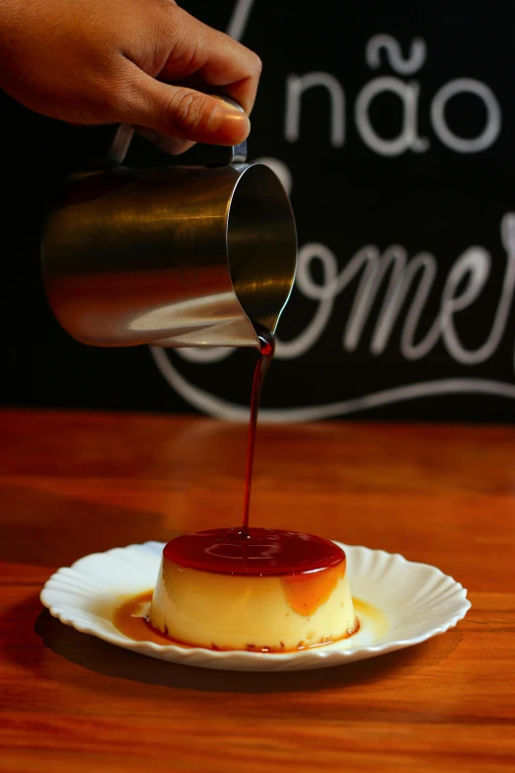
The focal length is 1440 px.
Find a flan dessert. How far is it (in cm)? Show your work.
Position in the image: (253, 591)
Endpoints: (154, 589), (349, 593)
Size in the image = sqrt((349 - 154)^2 + (593 - 589)^2) = 195 px
Actual size ≈ 8.4 cm
Distance from the camera = focal length * actual size / size in the image = 1440 * 8.4 / 195 = 62.0 cm
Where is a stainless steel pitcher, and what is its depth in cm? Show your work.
Position in the image: (171, 253)
Endpoints: (42, 261), (295, 245)
Size in the image = sqrt((295 - 42)^2 + (261 - 245)^2) = 254 px
Actual size ≈ 11.6 cm
Distance from the camera = focal length * actual size / size in the image = 1440 * 11.6 / 254 = 65.8 cm
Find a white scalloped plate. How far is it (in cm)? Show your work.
Position in the image: (369, 583)
Endpoints: (40, 598), (464, 613)
Size in the image = sqrt((464 - 40)^2 + (613 - 598)^2) = 424 px
Actual size ≈ 18.7 cm
Distance from the camera = focal length * actual size / size in the image = 1440 * 18.7 / 424 = 63.5 cm
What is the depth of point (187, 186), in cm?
64.7
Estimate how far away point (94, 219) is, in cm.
66.5
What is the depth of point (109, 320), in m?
0.67
